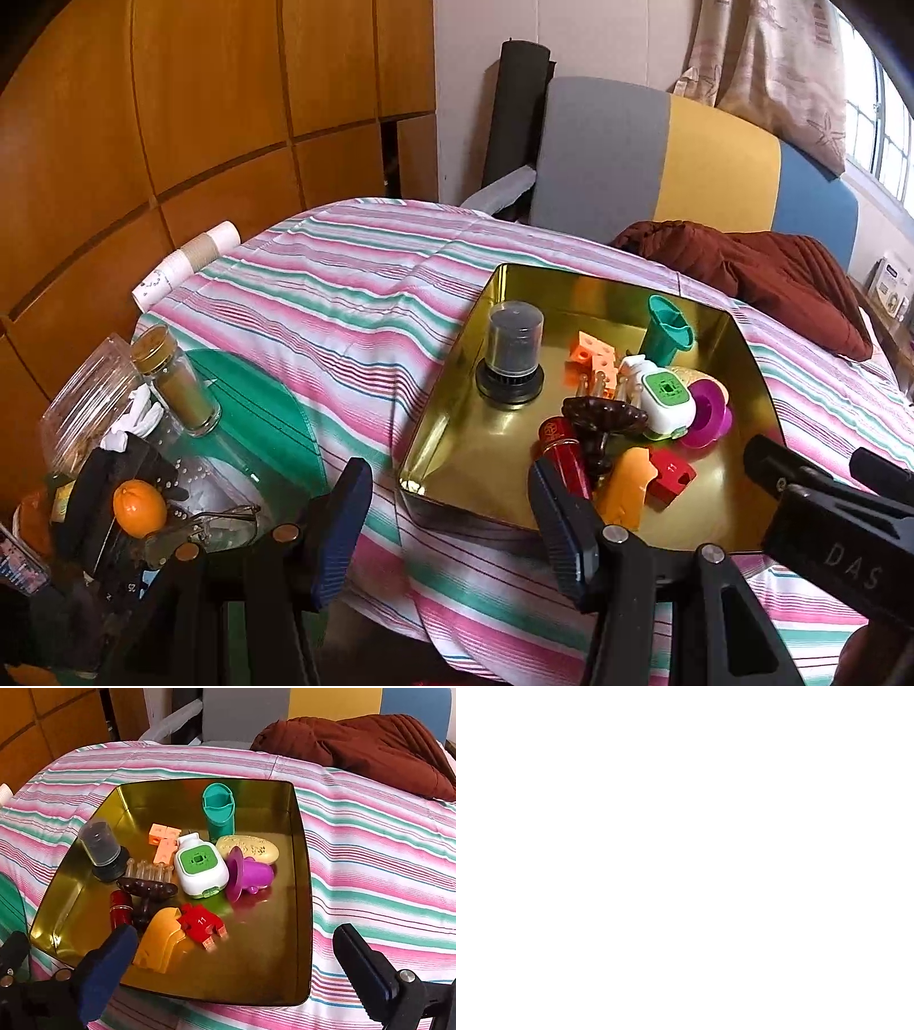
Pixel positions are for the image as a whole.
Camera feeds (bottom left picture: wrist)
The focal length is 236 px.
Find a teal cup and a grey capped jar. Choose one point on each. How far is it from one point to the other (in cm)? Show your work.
Teal cup: at (219, 811), depth ≈ 26.0 cm
Grey capped jar: at (100, 848), depth ≈ 23.9 cm
Offset in the image plane ≈ 14.3 cm
Depth offset = 26.0 − 23.9 = 2.1 cm
Straight-line distance = √(offset in the image plane² + depth offset²) = √(14.3² + 2.1²) = 14.5 cm
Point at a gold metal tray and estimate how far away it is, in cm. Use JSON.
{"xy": [267, 974], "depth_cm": 19.7}
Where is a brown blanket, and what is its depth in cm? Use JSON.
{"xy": [363, 748], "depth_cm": 40.9}
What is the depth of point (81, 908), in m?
0.243
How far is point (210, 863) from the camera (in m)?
0.231
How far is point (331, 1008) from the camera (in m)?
0.171
